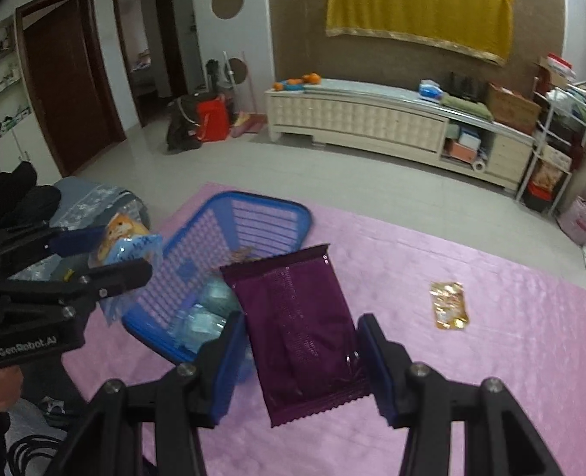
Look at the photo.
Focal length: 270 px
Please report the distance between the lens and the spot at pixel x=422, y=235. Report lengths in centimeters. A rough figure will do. About 50cm
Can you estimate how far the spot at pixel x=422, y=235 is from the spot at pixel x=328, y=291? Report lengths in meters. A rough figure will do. About 0.45m
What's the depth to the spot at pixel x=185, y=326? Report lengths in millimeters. About 332mm
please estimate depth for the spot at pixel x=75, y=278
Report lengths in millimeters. About 102mm
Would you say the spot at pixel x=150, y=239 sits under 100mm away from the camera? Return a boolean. False
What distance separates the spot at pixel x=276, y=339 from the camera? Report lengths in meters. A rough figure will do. About 0.11m
